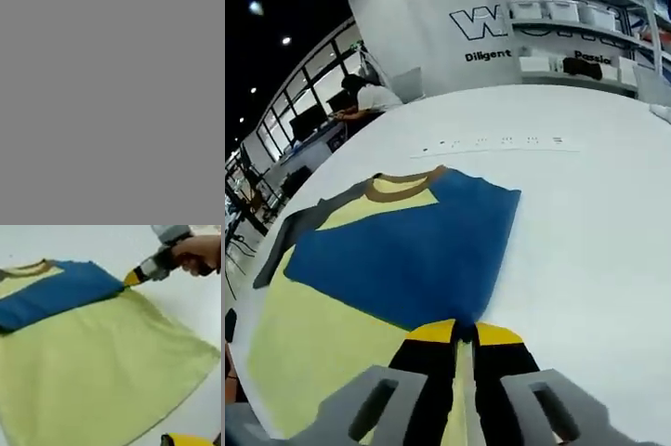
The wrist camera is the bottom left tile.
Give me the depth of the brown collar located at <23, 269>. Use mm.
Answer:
484 millimeters.
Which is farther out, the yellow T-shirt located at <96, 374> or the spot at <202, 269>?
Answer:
The spot at <202, 269>.
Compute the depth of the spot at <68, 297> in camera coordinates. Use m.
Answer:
0.429 meters.
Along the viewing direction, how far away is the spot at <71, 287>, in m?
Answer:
0.458 meters.
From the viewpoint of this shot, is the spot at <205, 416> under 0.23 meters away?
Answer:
Nope.
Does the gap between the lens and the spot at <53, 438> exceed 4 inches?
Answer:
Yep.
